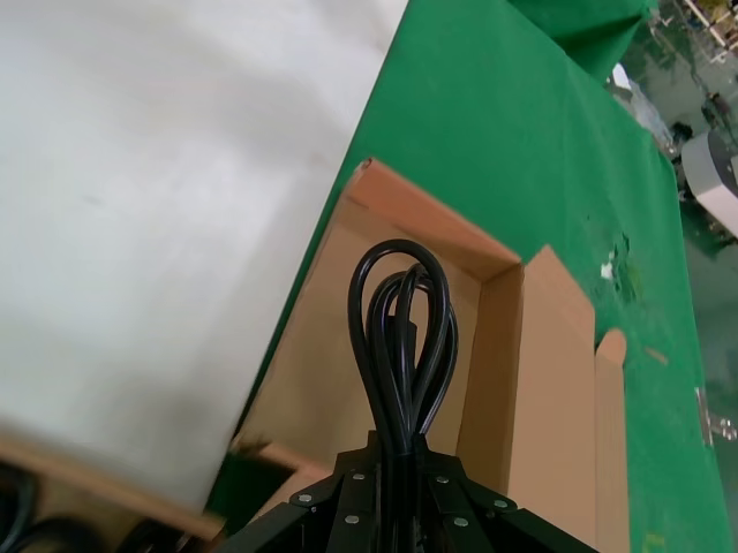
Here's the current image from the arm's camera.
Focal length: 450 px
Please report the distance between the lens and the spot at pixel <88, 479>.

The distance between the lens and the spot at pixel <88, 479> is 7.6 in.

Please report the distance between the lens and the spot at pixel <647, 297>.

The distance between the lens and the spot at pixel <647, 297> is 24.8 in.

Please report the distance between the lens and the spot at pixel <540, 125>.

The distance between the lens and the spot at pixel <540, 125> is 25.6 in.

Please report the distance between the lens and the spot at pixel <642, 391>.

The distance between the lens and the spot at pixel <642, 391> is 21.3 in.

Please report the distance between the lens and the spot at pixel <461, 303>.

The distance between the lens and the spot at pixel <461, 303> is 17.3 in.

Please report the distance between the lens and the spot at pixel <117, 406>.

The distance between the lens and the spot at pixel <117, 406> is 10.0 in.

